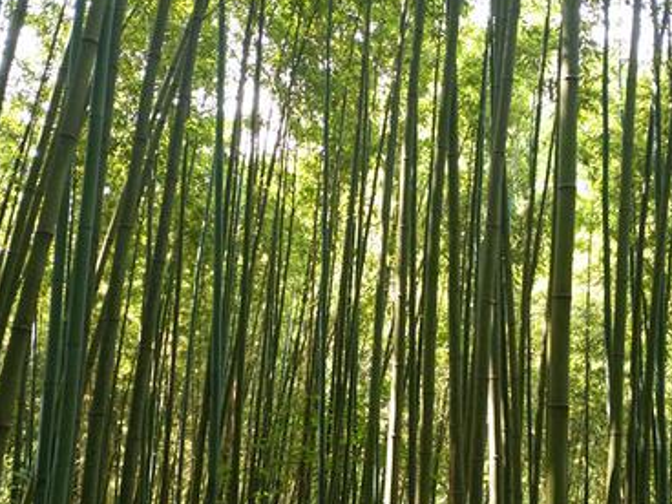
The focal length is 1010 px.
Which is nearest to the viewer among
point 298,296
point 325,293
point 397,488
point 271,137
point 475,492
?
point 475,492

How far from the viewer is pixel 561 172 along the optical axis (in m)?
1.72

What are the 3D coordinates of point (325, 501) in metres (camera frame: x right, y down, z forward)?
(-0.04, 1.05, 4.23)

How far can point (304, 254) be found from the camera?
308 inches

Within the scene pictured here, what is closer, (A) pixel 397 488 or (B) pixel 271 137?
(A) pixel 397 488

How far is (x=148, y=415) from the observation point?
4.17 meters

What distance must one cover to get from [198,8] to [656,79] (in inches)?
65.8

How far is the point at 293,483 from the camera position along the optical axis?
254 inches

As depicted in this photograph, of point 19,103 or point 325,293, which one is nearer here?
point 325,293

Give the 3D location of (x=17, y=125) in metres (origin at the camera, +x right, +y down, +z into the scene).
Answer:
(-2.17, -0.86, 7.02)

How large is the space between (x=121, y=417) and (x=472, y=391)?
12.3 feet

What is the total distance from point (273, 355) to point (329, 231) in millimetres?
654

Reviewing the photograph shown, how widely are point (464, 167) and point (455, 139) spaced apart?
15.9 ft

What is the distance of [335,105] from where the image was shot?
6.03 m

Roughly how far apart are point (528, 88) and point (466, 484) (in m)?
4.86

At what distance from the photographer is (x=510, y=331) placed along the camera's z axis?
333cm

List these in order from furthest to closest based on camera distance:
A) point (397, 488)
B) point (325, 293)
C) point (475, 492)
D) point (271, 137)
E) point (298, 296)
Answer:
point (298, 296) → point (271, 137) → point (325, 293) → point (397, 488) → point (475, 492)

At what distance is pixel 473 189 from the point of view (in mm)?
3405

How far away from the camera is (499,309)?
3105 mm

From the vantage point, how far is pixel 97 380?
7.09 feet

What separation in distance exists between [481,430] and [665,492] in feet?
5.79

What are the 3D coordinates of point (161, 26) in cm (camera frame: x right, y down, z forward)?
(-40, -52, 239)

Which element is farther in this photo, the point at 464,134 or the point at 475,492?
the point at 464,134
